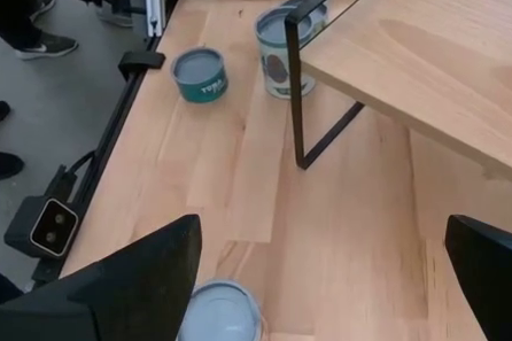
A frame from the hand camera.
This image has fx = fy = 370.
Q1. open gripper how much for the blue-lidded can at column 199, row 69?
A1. 0.058 metres.

